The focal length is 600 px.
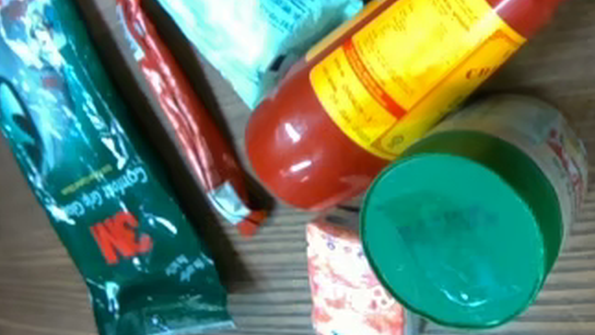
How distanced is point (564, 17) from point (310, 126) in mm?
108

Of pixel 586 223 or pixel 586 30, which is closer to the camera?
pixel 586 30

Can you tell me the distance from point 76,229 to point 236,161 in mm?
153

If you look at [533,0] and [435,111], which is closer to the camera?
[533,0]

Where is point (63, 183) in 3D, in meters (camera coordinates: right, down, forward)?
(-0.150, 0.010, 0.424)

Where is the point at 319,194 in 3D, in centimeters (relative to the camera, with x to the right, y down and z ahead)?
(1.0, 1.1, 25.5)

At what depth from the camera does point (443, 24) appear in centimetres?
20.1

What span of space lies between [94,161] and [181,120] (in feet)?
0.26

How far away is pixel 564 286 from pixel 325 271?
11.6 centimetres

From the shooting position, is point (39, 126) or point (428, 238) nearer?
point (428, 238)

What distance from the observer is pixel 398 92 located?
21.5 centimetres

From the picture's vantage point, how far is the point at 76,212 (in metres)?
0.43

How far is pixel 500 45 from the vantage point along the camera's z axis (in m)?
0.20

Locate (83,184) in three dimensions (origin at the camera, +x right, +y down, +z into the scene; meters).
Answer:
(-0.133, 0.011, 0.412)

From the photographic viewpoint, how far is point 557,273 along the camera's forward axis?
258 mm

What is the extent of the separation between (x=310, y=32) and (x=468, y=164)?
0.11 metres

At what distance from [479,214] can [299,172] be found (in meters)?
0.09

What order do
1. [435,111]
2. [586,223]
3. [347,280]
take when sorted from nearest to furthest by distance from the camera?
[435,111] < [586,223] < [347,280]

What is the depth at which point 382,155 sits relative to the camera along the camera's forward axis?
0.770ft

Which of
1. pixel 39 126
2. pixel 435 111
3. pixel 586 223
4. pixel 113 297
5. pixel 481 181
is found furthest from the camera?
pixel 113 297

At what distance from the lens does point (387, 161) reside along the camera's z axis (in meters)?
0.24

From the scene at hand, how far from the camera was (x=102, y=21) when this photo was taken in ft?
1.22

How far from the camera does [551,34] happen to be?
0.23 meters
